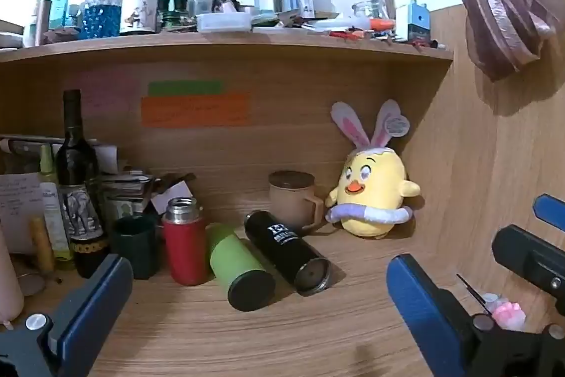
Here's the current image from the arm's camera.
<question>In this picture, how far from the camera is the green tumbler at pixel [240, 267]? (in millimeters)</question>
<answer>381</answer>
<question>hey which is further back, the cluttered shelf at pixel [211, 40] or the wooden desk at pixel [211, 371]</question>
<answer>cluttered shelf</answer>
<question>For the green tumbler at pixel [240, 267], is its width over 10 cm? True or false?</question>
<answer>false</answer>
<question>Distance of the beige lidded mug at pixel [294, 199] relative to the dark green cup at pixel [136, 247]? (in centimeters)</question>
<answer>29.2</answer>
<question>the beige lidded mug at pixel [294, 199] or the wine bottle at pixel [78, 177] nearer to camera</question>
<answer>wine bottle</answer>
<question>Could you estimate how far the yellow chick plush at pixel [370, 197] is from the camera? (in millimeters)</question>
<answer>533</answer>
